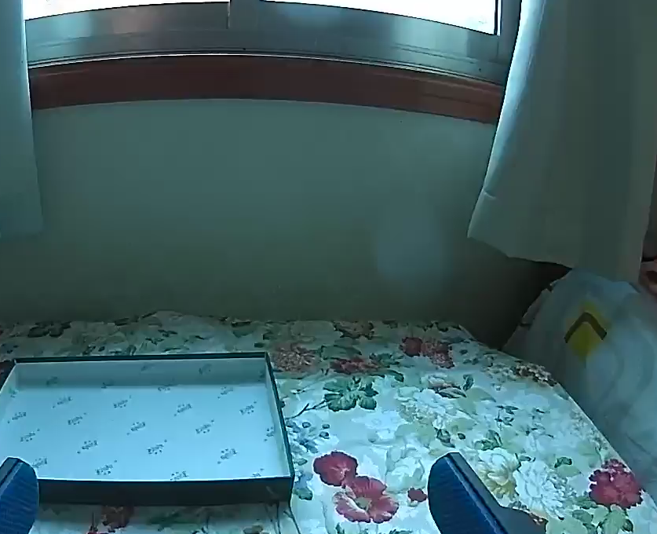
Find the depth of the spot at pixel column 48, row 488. 0.346 m
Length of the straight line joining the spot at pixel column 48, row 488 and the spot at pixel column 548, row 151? 0.746 m
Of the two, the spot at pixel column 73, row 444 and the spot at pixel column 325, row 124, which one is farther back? the spot at pixel column 325, row 124
